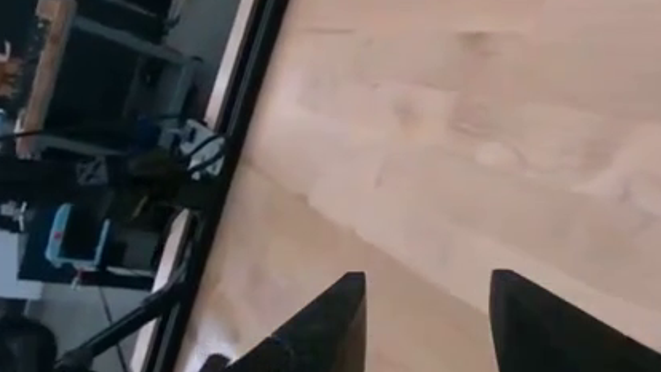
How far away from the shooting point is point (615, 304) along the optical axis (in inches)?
10.12

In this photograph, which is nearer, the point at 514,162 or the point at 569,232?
the point at 569,232

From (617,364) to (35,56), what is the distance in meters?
3.175

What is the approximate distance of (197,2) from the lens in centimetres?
415.5

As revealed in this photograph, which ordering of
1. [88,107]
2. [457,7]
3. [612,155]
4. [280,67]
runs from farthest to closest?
[88,107], [280,67], [457,7], [612,155]

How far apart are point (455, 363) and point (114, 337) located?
1.731 feet

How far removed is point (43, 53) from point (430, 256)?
282.4 cm

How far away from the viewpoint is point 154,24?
4.430 m

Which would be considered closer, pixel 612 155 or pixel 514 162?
pixel 612 155

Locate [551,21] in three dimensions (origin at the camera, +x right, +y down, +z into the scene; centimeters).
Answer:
(14.6, -10.9, 33.2)

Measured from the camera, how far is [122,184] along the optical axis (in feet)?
2.135

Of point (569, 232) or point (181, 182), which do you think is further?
point (181, 182)

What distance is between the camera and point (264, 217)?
621 millimetres

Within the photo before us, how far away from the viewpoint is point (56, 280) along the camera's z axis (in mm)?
2655

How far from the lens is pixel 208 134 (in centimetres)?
75.9

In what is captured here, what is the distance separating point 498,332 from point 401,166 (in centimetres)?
33.8

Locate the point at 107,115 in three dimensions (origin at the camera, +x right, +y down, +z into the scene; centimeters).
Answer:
(-137.5, -43.4, 335.0)

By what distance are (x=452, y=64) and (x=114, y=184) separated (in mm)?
441

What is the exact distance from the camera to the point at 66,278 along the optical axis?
2.674 metres

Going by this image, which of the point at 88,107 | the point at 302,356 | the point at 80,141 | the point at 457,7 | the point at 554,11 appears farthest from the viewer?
the point at 88,107

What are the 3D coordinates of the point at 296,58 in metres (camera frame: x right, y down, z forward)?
(-0.040, -0.156, 0.644)

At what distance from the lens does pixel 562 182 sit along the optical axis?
0.299 metres
